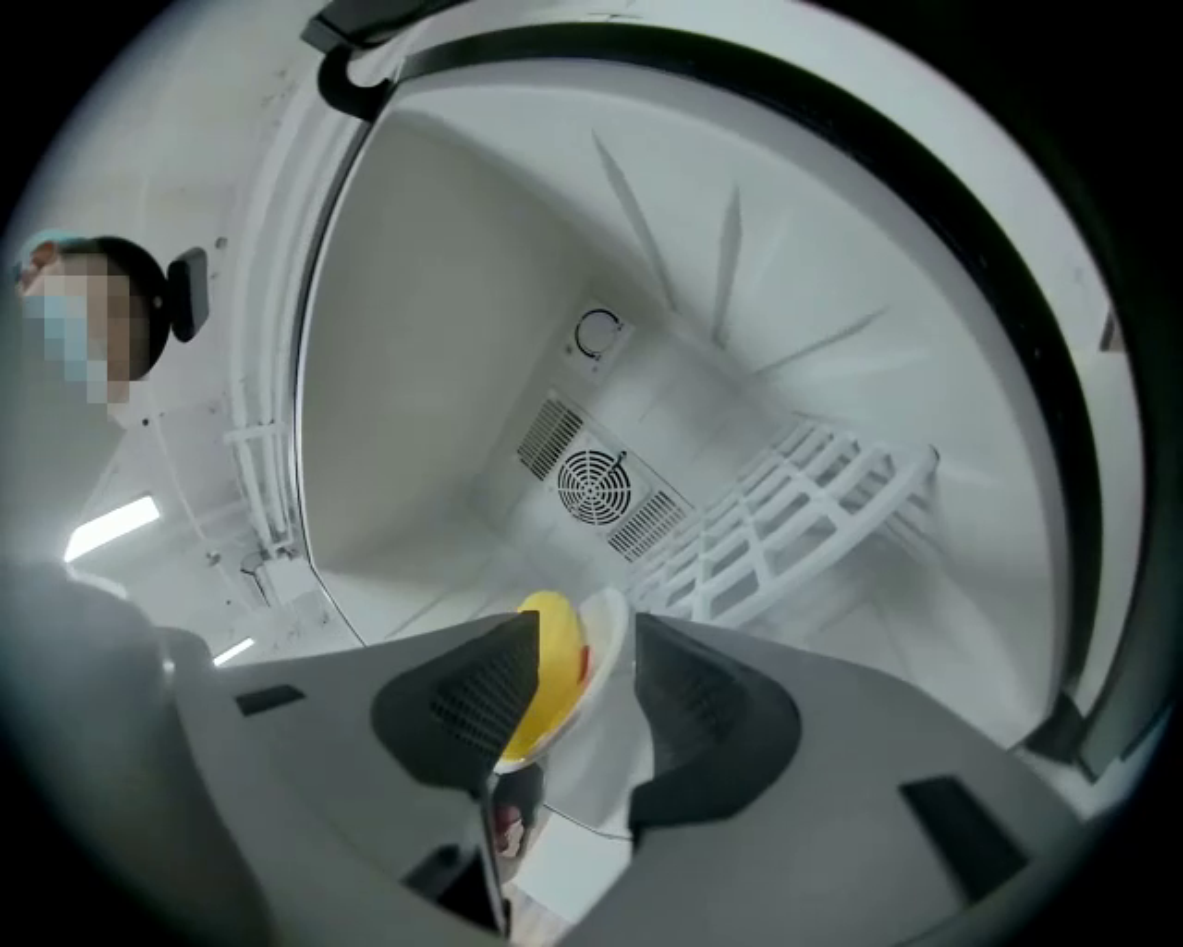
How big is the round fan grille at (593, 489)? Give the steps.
True span ≈ 7.9 cm
Opposite edges: (593, 450), (593, 524)
Span in the image = 524 - 450 = 74 px
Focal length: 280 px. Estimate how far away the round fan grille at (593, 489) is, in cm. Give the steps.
Distance from the camera = focal length · true span / span in the image = 280 · 7.9 / 74 = 29.9 cm
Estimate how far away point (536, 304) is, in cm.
20.8
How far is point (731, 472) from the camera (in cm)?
22.8
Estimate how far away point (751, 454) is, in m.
0.217
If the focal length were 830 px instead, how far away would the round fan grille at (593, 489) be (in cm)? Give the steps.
Distance from the camera = focal length · true span / span in the image = 830 · 7.9 / 74 = 88.6 cm
